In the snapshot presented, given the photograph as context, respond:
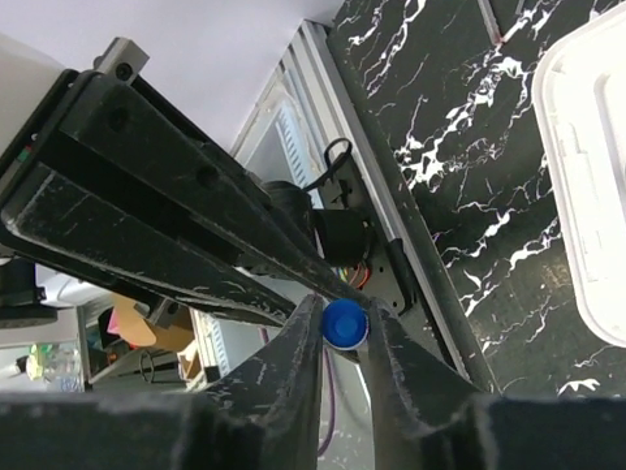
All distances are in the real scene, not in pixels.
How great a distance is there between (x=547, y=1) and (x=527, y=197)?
0.150 m

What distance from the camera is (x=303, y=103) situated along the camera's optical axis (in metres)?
0.671

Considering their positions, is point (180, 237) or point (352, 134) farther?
point (352, 134)

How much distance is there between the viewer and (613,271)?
1.067ft

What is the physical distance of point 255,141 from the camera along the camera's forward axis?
2.581 feet

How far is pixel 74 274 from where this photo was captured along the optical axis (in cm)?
17.3

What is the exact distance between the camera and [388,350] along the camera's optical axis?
97 mm

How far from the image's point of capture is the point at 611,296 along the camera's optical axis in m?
0.326

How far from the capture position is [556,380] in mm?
369

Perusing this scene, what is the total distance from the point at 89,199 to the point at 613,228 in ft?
1.039

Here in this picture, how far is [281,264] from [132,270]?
49 millimetres

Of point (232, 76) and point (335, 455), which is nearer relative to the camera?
point (335, 455)

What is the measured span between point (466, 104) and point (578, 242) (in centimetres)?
16.6

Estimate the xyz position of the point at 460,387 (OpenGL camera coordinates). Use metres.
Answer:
(0.023, -0.024, -0.078)

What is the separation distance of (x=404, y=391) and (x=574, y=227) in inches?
12.59

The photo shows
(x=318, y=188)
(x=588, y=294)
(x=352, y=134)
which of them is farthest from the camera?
(x=318, y=188)

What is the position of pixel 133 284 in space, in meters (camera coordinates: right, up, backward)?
(-0.064, -0.018, -0.188)

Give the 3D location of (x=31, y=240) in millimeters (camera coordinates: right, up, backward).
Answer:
(-83, -2, -157)

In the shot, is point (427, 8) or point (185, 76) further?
point (185, 76)

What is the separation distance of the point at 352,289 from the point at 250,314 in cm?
3.8

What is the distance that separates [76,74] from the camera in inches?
6.68

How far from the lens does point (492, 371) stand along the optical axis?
1.371ft

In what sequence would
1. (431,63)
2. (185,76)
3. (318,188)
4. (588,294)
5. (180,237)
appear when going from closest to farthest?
1. (180,237)
2. (588,294)
3. (431,63)
4. (318,188)
5. (185,76)
